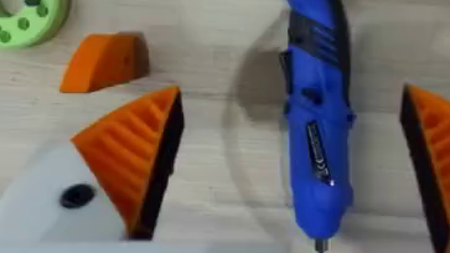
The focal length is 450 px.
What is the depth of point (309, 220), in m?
0.347
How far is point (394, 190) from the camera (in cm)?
38.5
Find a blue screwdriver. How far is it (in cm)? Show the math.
Location: (315, 58)
Edges: (288, 122), (353, 119)
Apparent span = √((353 - 288)² + (122 - 119)²) = 65 px
Real span ≈ 5.1 cm
Depth = focal length · real span / apparent span = 450 · 5.1 / 65 = 35.3 cm
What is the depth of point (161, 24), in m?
0.381
